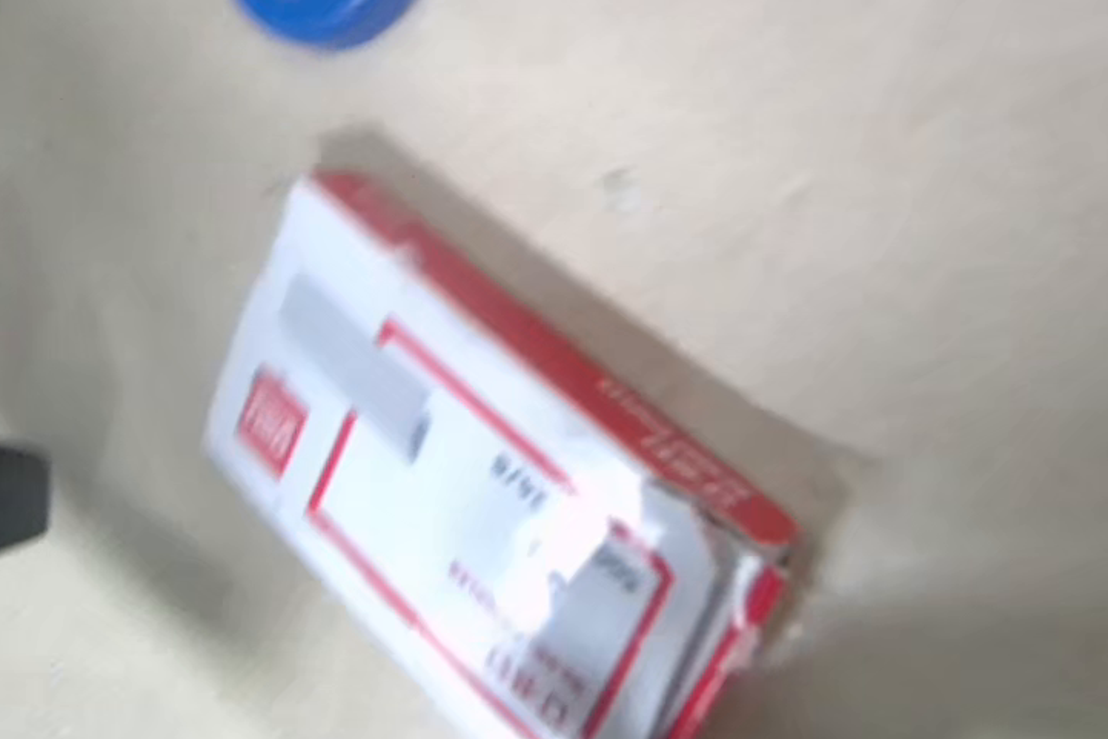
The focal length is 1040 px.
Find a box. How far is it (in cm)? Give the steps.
Pixel: (481, 507)
Endpoints: (241, 324), (712, 709)
Span in the image = √((712 - 241)² + (709 - 324)²) = 608 px
Physical span ≈ 7.0 cm
Distance = focal length × physical span / span in the image = 1040 × 7.0 / 608 = 12.0 cm
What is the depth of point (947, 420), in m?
0.10
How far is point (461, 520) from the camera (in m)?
0.11
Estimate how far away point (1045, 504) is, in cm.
9.0
